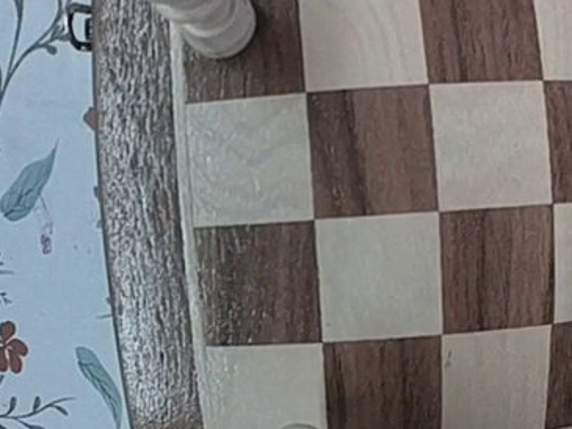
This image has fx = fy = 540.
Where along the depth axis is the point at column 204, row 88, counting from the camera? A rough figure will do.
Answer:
13 cm.
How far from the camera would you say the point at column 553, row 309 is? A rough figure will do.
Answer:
12 cm.
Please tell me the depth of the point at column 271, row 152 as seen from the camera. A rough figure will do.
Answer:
13 cm.
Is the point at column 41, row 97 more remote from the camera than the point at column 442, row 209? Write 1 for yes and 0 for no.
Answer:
1
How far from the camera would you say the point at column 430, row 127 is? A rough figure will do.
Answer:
12 cm.
